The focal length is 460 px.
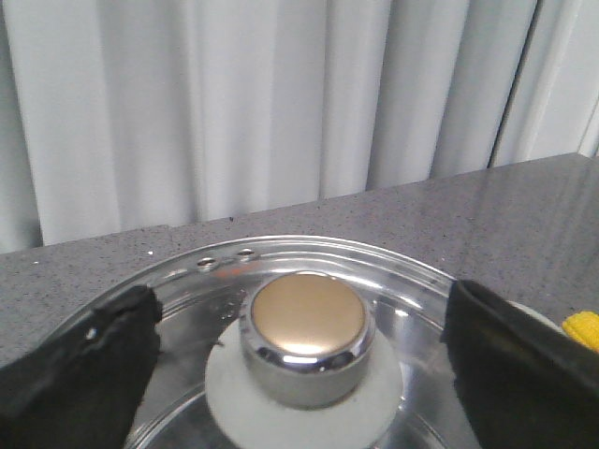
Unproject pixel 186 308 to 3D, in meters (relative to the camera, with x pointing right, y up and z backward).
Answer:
(-0.060, -0.055, -0.246)

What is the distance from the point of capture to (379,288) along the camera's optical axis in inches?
10.22

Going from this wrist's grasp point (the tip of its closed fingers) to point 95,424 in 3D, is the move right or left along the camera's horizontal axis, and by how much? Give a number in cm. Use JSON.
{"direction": "left", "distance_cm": 3.7}

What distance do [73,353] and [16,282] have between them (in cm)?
42.6

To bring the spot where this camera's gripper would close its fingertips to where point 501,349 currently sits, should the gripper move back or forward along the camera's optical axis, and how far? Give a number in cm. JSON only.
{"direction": "back", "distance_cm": 2.6}

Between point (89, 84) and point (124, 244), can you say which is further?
point (124, 244)

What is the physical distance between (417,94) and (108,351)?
0.59 meters

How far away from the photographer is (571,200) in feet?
2.10

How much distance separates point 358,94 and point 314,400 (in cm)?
46.6

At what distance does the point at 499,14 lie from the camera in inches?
24.24

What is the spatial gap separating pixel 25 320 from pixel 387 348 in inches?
13.92

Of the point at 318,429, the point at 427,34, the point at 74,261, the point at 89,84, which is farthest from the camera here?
the point at 427,34

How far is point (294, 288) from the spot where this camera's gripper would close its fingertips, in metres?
0.04

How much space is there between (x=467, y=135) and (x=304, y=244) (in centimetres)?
50.8

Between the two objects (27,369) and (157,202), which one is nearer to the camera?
(27,369)

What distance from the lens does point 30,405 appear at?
65mm

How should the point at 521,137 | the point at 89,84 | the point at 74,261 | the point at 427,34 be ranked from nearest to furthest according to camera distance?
1. the point at 89,84
2. the point at 74,261
3. the point at 427,34
4. the point at 521,137

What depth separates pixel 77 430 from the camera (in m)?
0.08

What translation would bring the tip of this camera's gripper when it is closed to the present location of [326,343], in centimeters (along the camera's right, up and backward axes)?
(0.8, -0.8, -2.1)

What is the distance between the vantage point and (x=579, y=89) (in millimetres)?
714

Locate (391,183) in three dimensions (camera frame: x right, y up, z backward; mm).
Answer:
(137, 33, -690)

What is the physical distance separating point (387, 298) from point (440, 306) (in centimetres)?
2.8

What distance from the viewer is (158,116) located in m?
0.47

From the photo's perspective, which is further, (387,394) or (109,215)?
(109,215)

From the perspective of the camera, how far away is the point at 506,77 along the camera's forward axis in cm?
65.8

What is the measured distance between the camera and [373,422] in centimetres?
13.7

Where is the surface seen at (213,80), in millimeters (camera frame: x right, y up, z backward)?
(-90, 129, -480)
